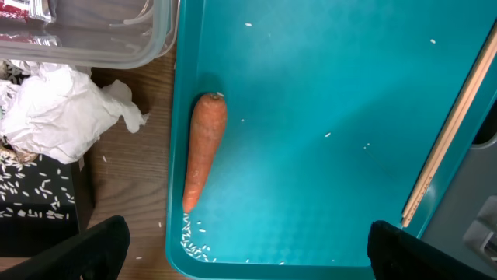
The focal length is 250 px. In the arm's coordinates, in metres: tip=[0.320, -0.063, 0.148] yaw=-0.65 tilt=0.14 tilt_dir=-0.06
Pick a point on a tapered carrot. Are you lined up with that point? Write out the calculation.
Tapered carrot: pixel (210, 117)
Where the gripper would land: (229, 116)
Offset right in the picture ≈ -0.017 m
Offset up in the picture ≈ 0.007 m
Picture right, in the arm's axes = (cos(yaw), sin(yaw)) = (cos(-0.65), sin(-0.65)) = (0.796, -0.605)
Picture up, in the arm's axes = (-sin(yaw), cos(yaw)) = (0.605, 0.796)
Move = offset right × picture right + offset up × picture up = -0.017 × (0.796, -0.605) + 0.007 × (0.605, 0.796) = (-0.009, 0.016) m
New position = tip + move = (0.320, -0.063) + (-0.009, 0.016) = (0.311, -0.047) m
Length of the move = √((-0.009)² + 0.016²) = 0.018 m
Lined up (within 0.02 m)? 0.018 < 0.02, so yes
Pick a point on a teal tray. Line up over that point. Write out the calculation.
Teal tray: pixel (338, 81)
Where the gripper would land: (229, 116)
Offset right in the picture ≈ 0.102 m
Offset up in the picture ≈ 0.033 m
Picture right, in the arm's axes = (cos(yaw), sin(yaw)) = (cos(-0.65), sin(-0.65)) = (0.796, -0.605)
Picture up, in the arm's axes = (-sin(yaw), cos(yaw)) = (0.605, 0.796)
Move = offset right × picture right + offset up × picture up = 0.102 × (0.796, -0.605) + 0.033 × (0.605, 0.796) = (0.101, -0.035) m
New position = tip + move = (0.320, -0.063) + (0.101, -0.035) = (0.421, -0.098) m
Length of the move = √(0.101² + (-0.035)²) = 0.107 m
Lined up already (within 0.02 m)? 0.107 ≥ 0.02, so no
